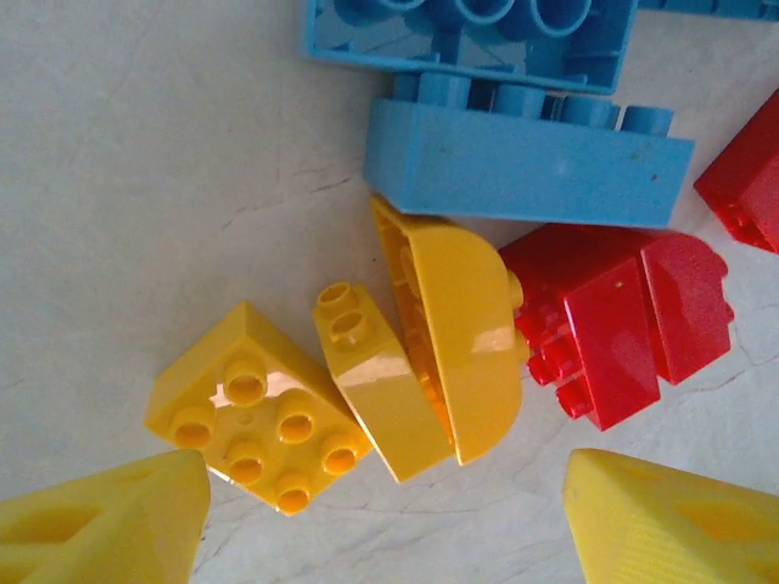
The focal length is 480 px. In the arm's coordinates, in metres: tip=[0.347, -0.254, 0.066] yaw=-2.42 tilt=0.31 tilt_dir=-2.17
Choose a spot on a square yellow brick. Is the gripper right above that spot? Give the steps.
Square yellow brick: pixel (257, 426)
Going straight down, the gripper lands at: (366, 429)
Offset right in the image ~ -0.023 m
Offset up in the image ~ -0.005 m
Image right, in the arm's axes = (cos(yaw), sin(yaw)) = (cos(-2.42), sin(-2.42)) = (-0.751, -0.661)
Image up, in the arm's axes = (-sin(yaw), cos(yaw)) = (0.661, -0.751)
Move = offset right * image right + offset up * image up = -0.023 * (-0.751, -0.661) + (-0.005) * (0.661, -0.751) = (0.014, 0.019) m
Target = tip + move = (0.347, -0.254) + (0.014, 0.019) = (0.361, -0.235) m
Distance to move = sqrt(0.014**2 + 0.019**2) = 0.024 m
Lined up (within 0.02 m)? 0.024 >= 0.02, so no
